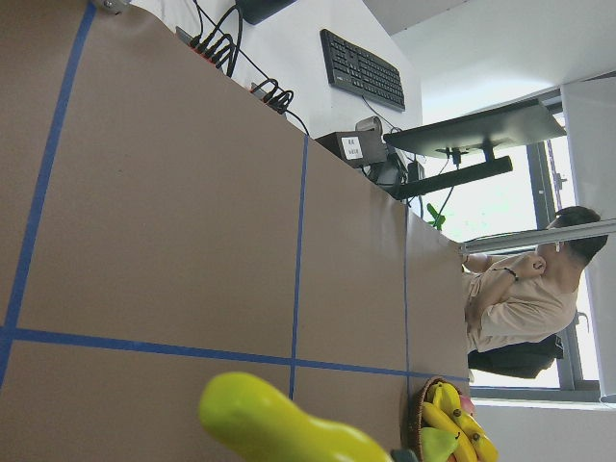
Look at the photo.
Q: Please identify which of the spot at (269, 160) and the spot at (337, 246) is nearest the camera.
A: The spot at (269, 160)
Q: Out of the spot at (355, 88) and the spot at (131, 344), which is closer in?
A: The spot at (131, 344)
Q: Find out if the spot at (461, 430) is farther than 450 millimetres from the camera
Answer yes or no.
A: Yes
Q: Of the spot at (134, 52) and the spot at (344, 79), which is a longer way from the camera?
A: The spot at (344, 79)
Q: Say how far the spot at (337, 246) is from the spot at (131, 344).
A: 440 millimetres
